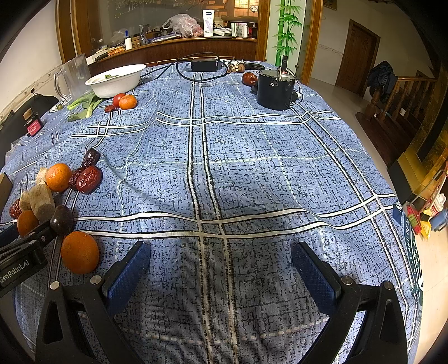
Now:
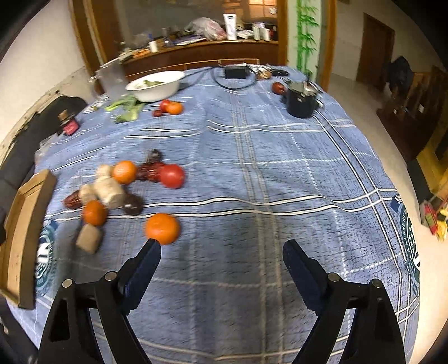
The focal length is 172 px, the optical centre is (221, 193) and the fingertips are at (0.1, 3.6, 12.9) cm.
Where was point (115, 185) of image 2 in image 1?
[44, 193]
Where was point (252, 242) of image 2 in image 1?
[191, 281]
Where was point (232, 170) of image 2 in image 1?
[174, 172]
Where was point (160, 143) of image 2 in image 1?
[103, 141]
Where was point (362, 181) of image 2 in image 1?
[355, 186]
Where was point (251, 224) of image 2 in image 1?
[190, 254]
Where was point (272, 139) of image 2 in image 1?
[235, 132]
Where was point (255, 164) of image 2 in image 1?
[206, 164]
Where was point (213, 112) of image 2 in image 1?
[166, 103]
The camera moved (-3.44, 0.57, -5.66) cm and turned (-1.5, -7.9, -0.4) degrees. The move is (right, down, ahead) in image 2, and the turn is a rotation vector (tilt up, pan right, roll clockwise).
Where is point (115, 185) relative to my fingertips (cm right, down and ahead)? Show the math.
Match in image 1: (44, 193)
Lens distortion: too large to triangulate
Estimated depth ≈ 18.5 cm
Right of the camera ≈ -13.2 cm
Down from the camera ≈ -0.9 cm
Offset = (right, down, depth) - fingertips = (-13.2, -0.9, 18.5) - (0.1, 3.6, 12.9) = (-13.3, -4.5, 5.6) cm
Would closing now pinch that exact spot? no
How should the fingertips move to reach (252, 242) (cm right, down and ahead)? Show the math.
Match in image 1: (191, 281)
Lens distortion: too large to triangulate
Estimated depth ≈ 15.6 cm
Right of the camera ≈ 2.9 cm
Down from the camera ≈ 4.6 cm
Offset = (right, down, depth) - fingertips = (2.9, 4.6, 15.6) - (0.1, 3.6, 12.9) = (2.8, 1.0, 2.7) cm
Would closing now pinch that exact spot? no
